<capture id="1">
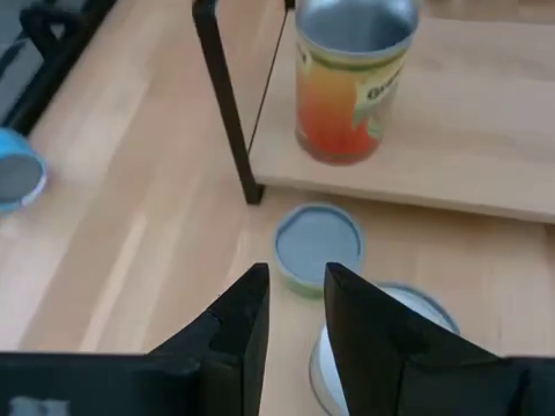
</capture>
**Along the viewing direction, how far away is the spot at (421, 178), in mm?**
276 mm

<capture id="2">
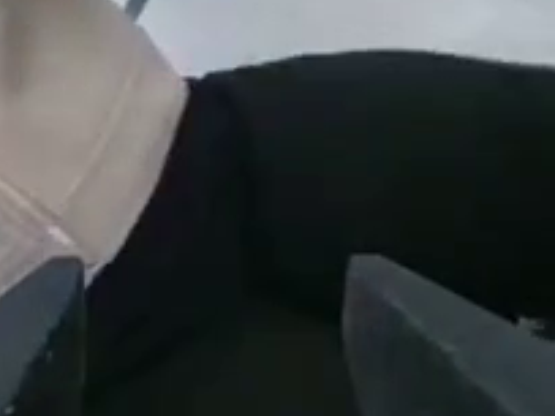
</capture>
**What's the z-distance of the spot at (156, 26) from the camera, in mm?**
2009 mm

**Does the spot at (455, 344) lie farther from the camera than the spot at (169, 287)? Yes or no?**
no

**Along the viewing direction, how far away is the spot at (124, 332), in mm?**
496 mm

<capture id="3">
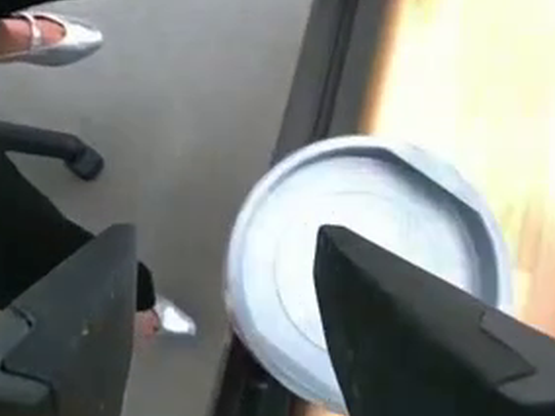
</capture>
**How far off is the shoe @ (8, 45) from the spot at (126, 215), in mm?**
324 mm

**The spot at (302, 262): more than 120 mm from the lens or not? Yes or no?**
yes

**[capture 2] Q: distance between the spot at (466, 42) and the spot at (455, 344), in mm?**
1501 mm

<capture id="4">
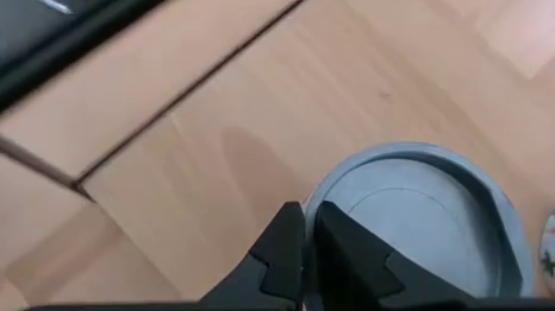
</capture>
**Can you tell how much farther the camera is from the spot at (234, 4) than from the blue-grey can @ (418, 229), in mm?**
137 mm

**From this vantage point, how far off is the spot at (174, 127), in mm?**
172 mm

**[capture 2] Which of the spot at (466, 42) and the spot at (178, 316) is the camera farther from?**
the spot at (466, 42)

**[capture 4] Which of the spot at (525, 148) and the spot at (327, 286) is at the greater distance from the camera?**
the spot at (525, 148)

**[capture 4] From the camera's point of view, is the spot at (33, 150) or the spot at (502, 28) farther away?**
the spot at (502, 28)

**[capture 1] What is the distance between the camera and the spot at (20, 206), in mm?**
326 mm

